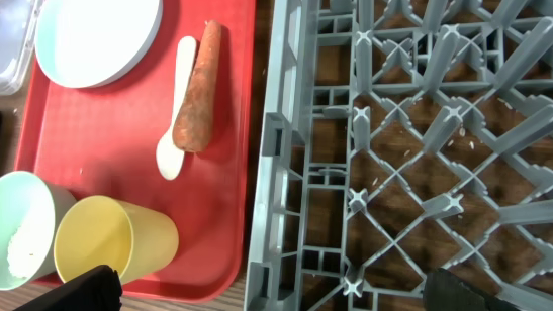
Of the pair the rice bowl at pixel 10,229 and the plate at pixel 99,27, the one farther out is the plate.
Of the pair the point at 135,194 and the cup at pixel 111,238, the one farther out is the point at 135,194.
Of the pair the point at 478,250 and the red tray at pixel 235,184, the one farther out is the red tray at pixel 235,184.
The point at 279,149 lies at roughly 22.5 centimeters from the camera.
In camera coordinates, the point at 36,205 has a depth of 36.3 centimeters.
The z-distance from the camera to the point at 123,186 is 35.2 centimeters.
